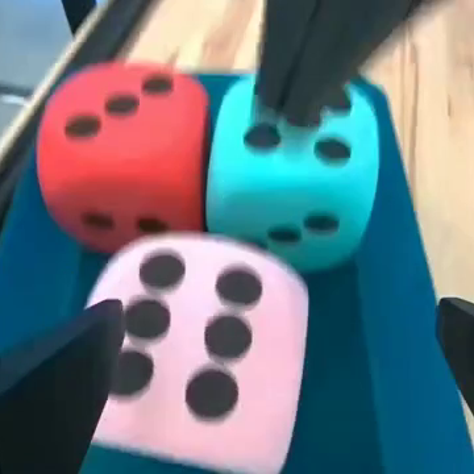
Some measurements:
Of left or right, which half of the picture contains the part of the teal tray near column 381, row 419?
right

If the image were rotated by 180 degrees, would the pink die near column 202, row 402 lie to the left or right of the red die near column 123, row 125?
left

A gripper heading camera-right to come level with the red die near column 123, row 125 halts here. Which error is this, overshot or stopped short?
overshot

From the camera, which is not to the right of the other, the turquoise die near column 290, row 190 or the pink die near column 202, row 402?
the pink die

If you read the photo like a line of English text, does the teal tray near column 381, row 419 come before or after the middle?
after

